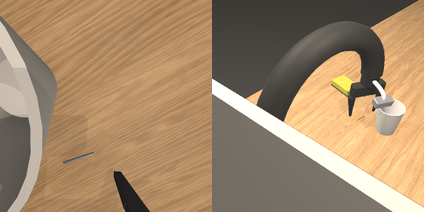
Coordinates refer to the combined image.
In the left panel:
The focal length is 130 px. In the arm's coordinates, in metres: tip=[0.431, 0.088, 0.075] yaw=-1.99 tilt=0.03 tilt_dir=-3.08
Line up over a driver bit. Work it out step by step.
Driver bit: pixel (78, 158)
Spot straight below the gripper: (72, 165)
Offset right in the image: about 0.007 m
Offset up in the image: about 0.011 m
Image right, in the arm's axes = (cos(yaw), sin(yaw)) = (cos(-1.99), sin(-1.99)) = (-0.407, -0.913)
Image up, in the arm's axes = (-sin(yaw), cos(yaw)) = (0.913, -0.407)
Move = offset right * image right + offset up * image up = 0.007 * (-0.407, -0.913) + 0.011 * (0.913, -0.407) = (0.007, -0.011) m
New position = tip + move = (0.431, 0.088) + (0.007, -0.011) = (0.438, 0.077) m
Length of the move = sqrt(0.007^2 + (-0.011)^2) = 0.013 m
Lined up before moving (within 0.02 m)? 0.013 < 0.02, so yes
